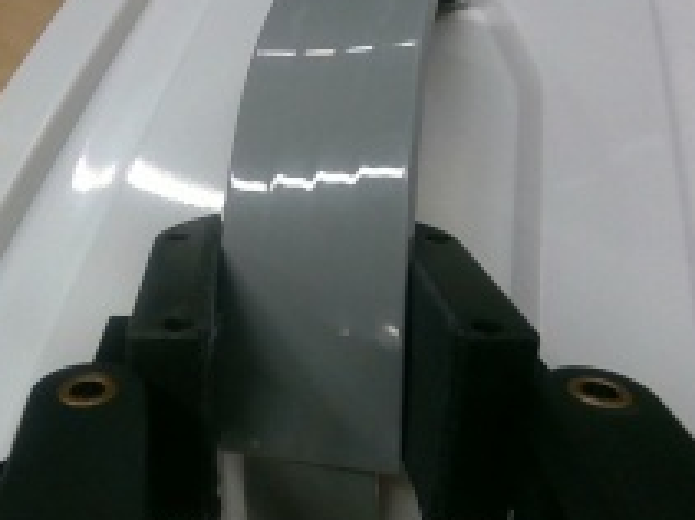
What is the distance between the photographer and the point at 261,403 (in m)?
0.094

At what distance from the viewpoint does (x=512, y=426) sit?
7.9 centimetres

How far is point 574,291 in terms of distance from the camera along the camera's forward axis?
0.482 ft

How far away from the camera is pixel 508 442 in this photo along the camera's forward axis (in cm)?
8.0

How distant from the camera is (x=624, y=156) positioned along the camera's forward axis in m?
0.180

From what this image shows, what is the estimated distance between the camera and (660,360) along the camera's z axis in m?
0.132

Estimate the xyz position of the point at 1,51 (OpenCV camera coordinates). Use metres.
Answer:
(-0.230, -0.140, 0.445)

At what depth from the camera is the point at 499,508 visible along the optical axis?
3.23 inches

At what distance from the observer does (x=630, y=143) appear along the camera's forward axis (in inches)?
7.18

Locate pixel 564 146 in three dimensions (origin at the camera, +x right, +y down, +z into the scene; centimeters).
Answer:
(5.1, -2.7, 18.1)

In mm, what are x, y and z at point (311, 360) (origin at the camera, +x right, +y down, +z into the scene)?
(-5, 13, 93)

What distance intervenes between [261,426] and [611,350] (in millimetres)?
70

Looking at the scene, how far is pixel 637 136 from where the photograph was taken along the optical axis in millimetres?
183
